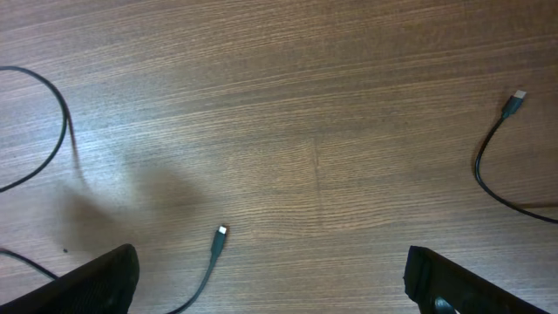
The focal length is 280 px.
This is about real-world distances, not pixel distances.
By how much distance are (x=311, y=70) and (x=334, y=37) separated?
4.1 centimetres

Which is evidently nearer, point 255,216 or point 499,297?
point 499,297

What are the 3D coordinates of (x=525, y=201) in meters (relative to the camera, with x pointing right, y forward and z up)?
(0.247, 0.278, -0.044)

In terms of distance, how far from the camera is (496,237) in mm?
281

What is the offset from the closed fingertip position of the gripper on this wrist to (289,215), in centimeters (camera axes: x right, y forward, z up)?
(1.4, 20.8, -2.8)

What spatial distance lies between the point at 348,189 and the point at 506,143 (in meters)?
0.163

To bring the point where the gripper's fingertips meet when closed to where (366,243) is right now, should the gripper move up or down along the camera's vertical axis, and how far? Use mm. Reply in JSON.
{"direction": "down", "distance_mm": 56}

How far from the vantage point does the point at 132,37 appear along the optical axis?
0.317 meters

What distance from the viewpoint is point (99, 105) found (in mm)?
322

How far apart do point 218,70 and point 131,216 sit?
0.632ft

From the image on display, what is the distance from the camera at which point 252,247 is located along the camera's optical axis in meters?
0.307

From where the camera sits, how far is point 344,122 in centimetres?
29.5

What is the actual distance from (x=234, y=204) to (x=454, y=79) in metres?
0.261

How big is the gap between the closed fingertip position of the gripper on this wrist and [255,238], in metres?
0.220

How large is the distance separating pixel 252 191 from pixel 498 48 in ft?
0.943

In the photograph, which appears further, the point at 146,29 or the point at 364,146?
the point at 146,29

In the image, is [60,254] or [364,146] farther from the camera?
[60,254]

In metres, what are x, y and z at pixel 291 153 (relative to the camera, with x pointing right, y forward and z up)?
(0.016, 0.301, 0.003)

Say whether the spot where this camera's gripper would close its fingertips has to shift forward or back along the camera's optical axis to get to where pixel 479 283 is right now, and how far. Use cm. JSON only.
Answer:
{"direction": "back", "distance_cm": 2.7}

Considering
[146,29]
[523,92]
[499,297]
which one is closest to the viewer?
[499,297]

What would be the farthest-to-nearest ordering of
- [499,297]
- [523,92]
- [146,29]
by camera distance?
[146,29] → [523,92] → [499,297]

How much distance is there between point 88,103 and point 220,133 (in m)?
0.161

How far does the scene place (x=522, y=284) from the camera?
28.0cm

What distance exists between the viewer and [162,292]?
0.319 metres

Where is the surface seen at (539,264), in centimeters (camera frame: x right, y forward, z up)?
(26.0, 27.8, -10.7)

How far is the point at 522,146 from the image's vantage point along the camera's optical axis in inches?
10.92

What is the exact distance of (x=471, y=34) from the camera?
0.280 metres
